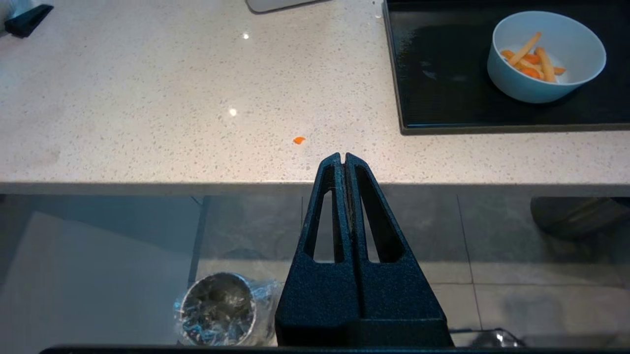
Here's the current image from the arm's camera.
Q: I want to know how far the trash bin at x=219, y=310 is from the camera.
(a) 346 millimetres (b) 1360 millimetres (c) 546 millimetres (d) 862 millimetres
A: (d)
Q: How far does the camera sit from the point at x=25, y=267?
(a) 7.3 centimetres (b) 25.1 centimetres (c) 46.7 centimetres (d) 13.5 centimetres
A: (c)
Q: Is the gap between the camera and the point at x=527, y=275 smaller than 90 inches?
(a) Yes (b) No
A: (a)
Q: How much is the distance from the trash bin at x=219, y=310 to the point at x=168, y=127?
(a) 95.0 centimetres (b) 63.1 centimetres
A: (b)
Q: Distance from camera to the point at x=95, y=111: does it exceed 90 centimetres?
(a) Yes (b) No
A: (b)
